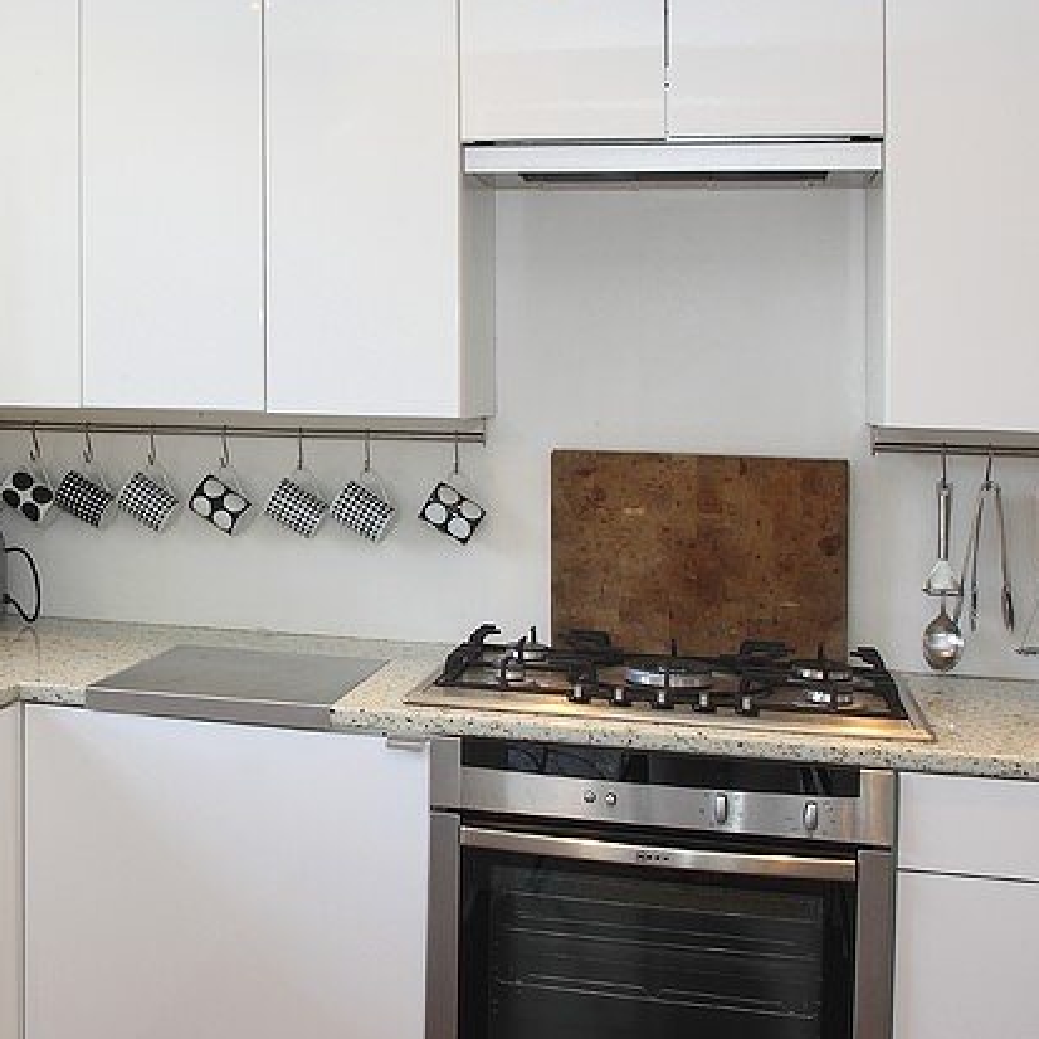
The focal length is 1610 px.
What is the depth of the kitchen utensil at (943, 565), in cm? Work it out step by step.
Edge pixels: (947, 455), (931, 598)
Real span: about 24.7 cm
Apparent span = sqrt((947 - 931)^2 + (598 - 455)^2) = 144 px
Distance = focal length * real span / apparent span = 1610 * 24.7 / 144 = 276.2 cm
